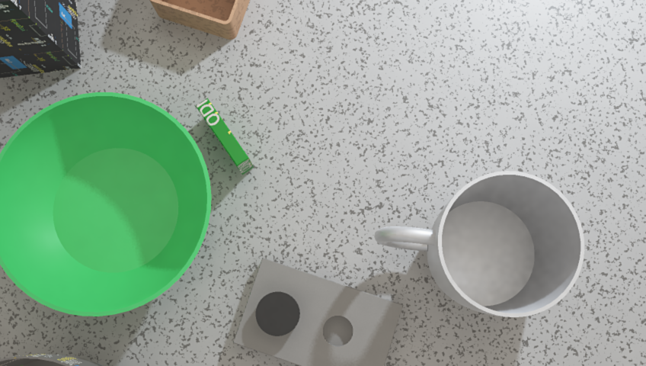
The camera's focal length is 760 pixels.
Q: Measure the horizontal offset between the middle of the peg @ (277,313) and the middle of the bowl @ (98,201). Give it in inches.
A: 5.7
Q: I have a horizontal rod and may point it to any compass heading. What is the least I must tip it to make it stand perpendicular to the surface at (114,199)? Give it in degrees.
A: 90
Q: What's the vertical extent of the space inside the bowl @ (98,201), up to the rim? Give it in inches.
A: 1.7
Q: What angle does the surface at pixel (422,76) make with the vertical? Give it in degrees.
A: 90
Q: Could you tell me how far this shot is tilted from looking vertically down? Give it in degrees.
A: 9
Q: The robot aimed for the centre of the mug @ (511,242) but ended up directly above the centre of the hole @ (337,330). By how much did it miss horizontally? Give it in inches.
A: 4.8
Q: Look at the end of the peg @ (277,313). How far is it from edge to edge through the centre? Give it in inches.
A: 1.2
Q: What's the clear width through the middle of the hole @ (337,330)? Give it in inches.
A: 0.9
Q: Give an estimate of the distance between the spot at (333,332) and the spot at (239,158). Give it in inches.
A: 5.6
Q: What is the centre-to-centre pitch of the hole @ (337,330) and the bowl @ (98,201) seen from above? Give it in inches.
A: 7.4
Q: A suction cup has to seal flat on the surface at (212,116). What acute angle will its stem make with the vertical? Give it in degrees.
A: 0
